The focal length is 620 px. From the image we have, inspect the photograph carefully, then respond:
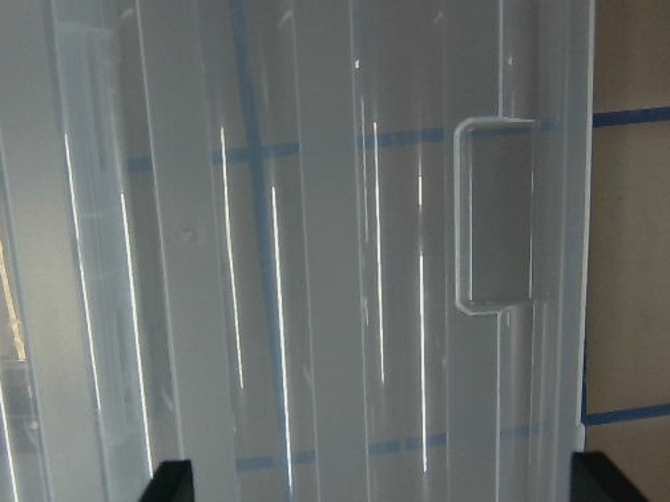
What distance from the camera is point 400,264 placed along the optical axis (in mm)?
465

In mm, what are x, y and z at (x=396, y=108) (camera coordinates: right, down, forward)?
(44, -102, 442)

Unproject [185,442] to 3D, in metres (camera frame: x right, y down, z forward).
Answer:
(-0.115, 0.147, 0.475)

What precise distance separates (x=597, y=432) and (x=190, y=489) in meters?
0.452

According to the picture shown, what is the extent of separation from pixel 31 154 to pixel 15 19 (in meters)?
0.088

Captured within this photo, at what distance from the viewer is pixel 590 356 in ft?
1.622

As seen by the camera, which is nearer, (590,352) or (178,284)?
(178,284)

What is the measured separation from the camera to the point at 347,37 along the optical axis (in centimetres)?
42.9

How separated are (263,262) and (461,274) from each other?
15.0cm

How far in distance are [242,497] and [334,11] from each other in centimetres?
37.3

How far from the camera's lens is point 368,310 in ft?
1.540

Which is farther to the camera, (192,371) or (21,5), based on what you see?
(192,371)

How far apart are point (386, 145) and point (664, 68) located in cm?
21.4

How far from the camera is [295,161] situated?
44.3 centimetres

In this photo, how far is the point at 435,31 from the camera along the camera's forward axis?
434 mm

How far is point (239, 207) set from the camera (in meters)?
0.445

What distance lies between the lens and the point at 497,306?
0.478m

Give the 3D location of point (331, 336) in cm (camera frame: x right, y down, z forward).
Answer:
(-0.3, 6.5, 47.1)

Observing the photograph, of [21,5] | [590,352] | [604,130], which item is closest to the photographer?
[21,5]

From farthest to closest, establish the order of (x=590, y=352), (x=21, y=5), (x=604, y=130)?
1. (x=590, y=352)
2. (x=604, y=130)
3. (x=21, y=5)

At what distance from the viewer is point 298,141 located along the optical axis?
0.440 meters

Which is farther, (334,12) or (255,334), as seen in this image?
(255,334)

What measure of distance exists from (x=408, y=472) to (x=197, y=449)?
169mm
